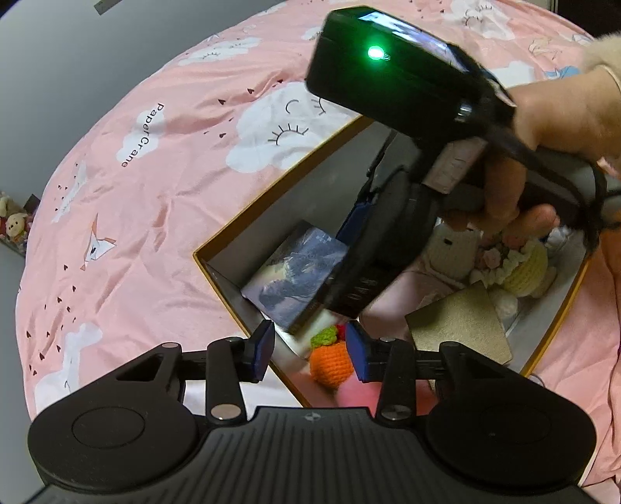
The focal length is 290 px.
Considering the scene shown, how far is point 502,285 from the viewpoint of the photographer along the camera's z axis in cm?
19.4

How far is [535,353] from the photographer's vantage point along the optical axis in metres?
0.121

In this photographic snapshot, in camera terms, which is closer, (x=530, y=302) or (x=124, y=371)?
(x=124, y=371)

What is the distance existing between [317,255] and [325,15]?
845mm

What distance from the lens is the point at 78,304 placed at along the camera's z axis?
14.05 inches

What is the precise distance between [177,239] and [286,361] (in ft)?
0.717

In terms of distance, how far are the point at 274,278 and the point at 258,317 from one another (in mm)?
38

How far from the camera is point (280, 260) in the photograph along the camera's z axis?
9.96 inches

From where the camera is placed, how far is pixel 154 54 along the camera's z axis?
1243 millimetres

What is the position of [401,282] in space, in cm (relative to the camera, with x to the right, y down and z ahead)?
(7.9, 2.1, 24.3)

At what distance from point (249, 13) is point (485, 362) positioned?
7.232ft

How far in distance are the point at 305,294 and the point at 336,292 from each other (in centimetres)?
6.7

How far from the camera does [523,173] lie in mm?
110

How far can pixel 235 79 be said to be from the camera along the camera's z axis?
1.646ft

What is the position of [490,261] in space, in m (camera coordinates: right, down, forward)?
(0.140, 0.002, 0.196)

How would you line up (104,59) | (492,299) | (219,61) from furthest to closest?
(104,59) > (219,61) > (492,299)

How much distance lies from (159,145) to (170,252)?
13.58 inches

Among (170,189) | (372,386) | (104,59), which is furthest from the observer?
(104,59)

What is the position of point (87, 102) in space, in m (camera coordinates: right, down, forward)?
(-1.341, -0.936, 1.156)

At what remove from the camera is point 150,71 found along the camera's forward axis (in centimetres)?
130.1

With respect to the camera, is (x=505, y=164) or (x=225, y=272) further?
(x=225, y=272)

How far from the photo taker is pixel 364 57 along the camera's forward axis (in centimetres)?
8.6

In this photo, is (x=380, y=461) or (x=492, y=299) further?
(x=492, y=299)
